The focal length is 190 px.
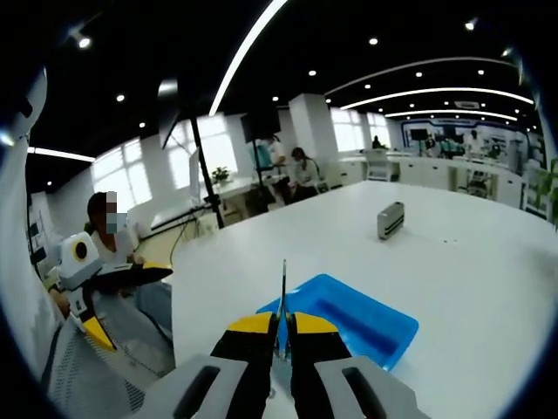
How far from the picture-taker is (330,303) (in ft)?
0.847

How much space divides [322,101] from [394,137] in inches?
148.41

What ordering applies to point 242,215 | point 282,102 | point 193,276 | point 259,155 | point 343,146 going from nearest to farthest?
point 193,276
point 259,155
point 242,215
point 282,102
point 343,146

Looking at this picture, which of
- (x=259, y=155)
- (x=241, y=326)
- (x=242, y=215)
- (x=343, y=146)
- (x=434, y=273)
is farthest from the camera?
(x=343, y=146)

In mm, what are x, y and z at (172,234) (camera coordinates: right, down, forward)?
(-2397, 229, 3524)

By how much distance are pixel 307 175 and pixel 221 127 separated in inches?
112.57

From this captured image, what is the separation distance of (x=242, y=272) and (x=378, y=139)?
7.156 metres

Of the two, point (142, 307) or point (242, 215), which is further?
point (242, 215)

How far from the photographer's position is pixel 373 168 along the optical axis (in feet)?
8.685

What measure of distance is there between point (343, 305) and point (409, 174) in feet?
8.822

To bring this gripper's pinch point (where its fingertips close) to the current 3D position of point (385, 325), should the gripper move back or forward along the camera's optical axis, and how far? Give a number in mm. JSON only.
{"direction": "forward", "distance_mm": 47}

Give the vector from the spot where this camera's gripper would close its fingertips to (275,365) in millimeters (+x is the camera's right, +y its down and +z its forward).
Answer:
(-11, 116, 57)

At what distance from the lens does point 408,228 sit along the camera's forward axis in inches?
16.84

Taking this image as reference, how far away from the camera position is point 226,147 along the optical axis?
4.063 m

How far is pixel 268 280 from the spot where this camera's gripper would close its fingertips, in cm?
24.5

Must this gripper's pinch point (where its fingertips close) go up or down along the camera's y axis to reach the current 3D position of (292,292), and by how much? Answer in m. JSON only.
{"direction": "down", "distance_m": 0.034}

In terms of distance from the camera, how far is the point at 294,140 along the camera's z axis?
4616mm

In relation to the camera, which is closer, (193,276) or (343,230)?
(193,276)

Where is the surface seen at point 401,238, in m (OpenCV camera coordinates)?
(0.300, 0.037, 0.391)

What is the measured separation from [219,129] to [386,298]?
15.333 ft

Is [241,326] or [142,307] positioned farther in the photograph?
[142,307]

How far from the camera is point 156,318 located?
1.976 ft

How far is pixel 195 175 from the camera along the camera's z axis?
763mm

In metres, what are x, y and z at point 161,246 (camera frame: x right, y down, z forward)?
(-2.268, 0.429, 2.936)

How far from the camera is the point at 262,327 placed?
7.9cm

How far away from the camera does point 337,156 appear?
4251 millimetres

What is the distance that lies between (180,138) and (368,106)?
593.9cm
